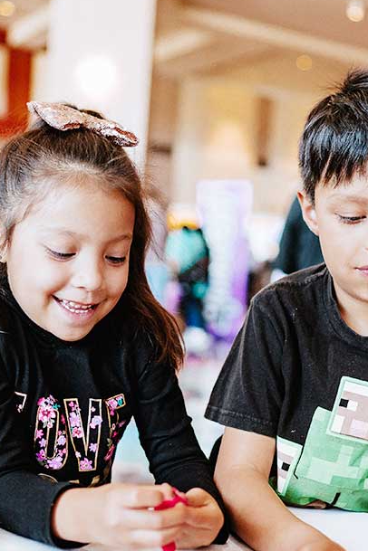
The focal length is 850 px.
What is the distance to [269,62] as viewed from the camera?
27.2ft

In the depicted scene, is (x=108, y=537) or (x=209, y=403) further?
(x=209, y=403)

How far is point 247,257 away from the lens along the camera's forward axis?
22.8 feet

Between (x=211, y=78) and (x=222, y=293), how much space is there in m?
3.09

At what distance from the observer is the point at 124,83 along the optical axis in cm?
527

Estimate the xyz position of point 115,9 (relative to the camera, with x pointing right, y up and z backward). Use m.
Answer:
(-0.41, 1.61, -5.27)

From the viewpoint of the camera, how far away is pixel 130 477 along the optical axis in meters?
2.48

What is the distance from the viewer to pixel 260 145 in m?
9.40

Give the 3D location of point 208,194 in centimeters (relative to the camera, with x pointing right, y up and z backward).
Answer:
(20, 66, -696)

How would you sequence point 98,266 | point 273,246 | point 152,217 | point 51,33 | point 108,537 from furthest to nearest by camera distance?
point 273,246 > point 51,33 > point 152,217 > point 98,266 > point 108,537

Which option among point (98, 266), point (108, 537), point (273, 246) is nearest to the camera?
point (108, 537)

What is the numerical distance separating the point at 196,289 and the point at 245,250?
0.55 m

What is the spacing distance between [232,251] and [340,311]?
5722 millimetres

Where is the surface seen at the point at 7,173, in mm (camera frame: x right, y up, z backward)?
(-212, 123, -1044)

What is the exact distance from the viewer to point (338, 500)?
3.22 ft

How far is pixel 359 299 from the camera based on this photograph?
0.99 m

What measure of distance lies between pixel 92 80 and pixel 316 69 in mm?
3442

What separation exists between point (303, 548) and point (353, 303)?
40 cm

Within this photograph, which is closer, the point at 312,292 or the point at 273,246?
the point at 312,292

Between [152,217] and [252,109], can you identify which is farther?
[252,109]

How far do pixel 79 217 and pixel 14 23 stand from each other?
660 centimetres

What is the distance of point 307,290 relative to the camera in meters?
1.05

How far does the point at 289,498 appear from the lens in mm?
990
